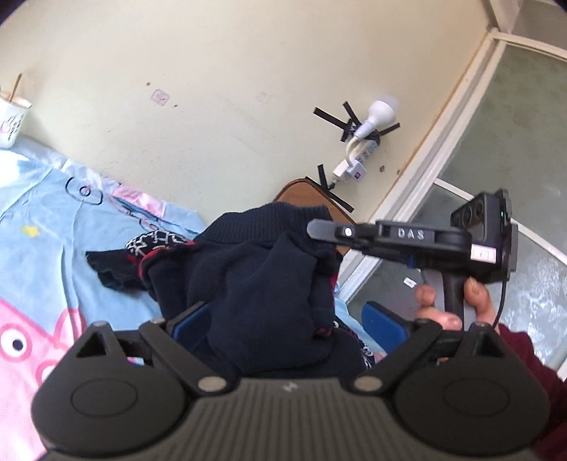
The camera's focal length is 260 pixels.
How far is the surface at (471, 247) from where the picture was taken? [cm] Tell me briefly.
The surface at (471, 247) lies at roughly 16.7 cm from the camera.
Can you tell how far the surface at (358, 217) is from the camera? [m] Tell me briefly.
The range from the camera to the surface at (358, 217) is 0.859 m.
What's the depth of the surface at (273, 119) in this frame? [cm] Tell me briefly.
From the viewpoint of this photo, the surface at (273, 119) is 55.4 cm away.
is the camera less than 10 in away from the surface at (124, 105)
no
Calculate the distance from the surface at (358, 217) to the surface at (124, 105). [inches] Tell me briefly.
The distance from the surface at (358, 217) to the surface at (124, 105) is 29.4 in.
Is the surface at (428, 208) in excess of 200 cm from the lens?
no
